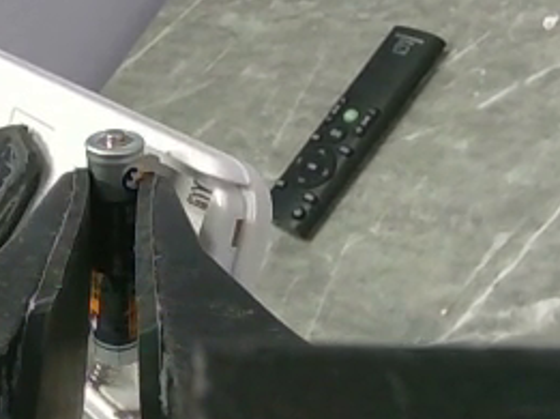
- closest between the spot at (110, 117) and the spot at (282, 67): The spot at (110, 117).
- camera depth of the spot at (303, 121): 56.1 cm.
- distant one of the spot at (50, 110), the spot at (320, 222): The spot at (320, 222).
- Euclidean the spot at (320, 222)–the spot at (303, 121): 8.2 cm.
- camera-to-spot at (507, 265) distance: 44.7 cm.
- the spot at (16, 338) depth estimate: 7.8 cm.
